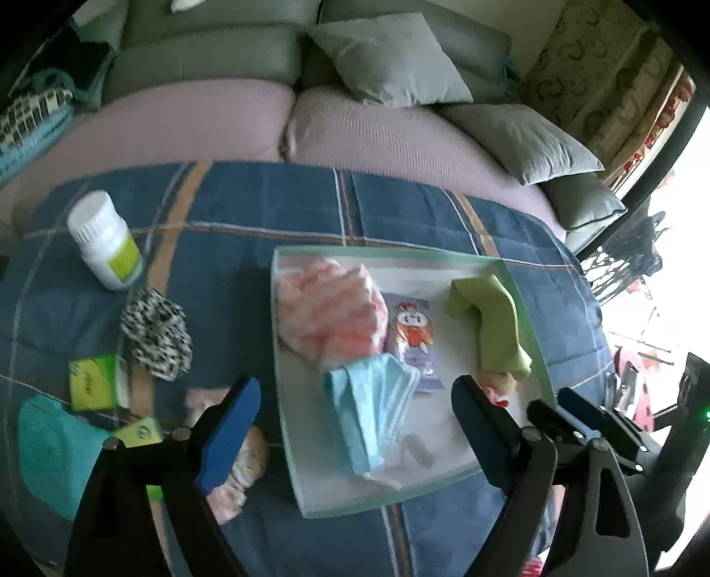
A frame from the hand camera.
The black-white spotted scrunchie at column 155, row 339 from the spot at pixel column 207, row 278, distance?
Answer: 3.5 inches
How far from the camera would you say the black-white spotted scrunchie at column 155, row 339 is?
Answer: 6.8 inches
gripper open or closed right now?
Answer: Open
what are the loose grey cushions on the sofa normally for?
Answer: They give you something soft to lean or rest on while sitting.
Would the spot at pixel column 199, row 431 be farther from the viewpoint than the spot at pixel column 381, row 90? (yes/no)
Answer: no
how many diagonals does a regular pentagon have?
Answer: A regular pentagon has five diagonals.
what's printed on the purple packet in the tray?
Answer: A cartoon character
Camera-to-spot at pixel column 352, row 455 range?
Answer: 6.9 inches
